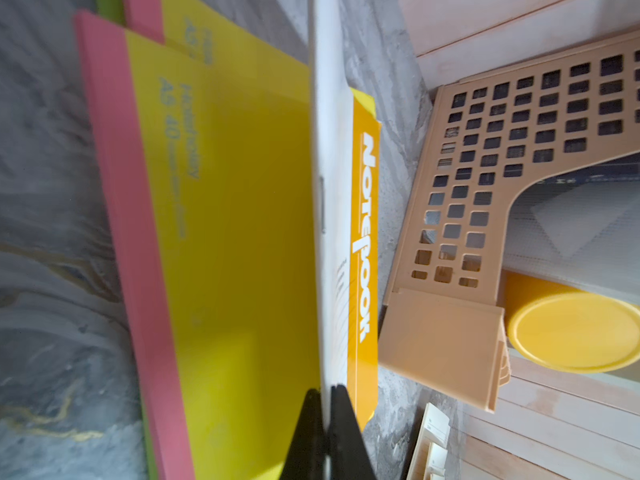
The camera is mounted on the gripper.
How far is the surface at (63, 402) from where the picture was taken in m? Format: JSON
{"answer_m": 0.084}
Please report the distance between the lens and the surface at (429, 287). [m] Format: JSON
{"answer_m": 0.236}
Estimate the distance between the camera and the surface at (485, 361). [m] Format: JSON
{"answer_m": 0.189}
From the camera, how far is the surface at (611, 249) in m? Format: JSON
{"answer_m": 0.195}
Out of the surface at (431, 247) and the surface at (87, 170), which one is the farther away? Format: JSON
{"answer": "surface at (431, 247)"}
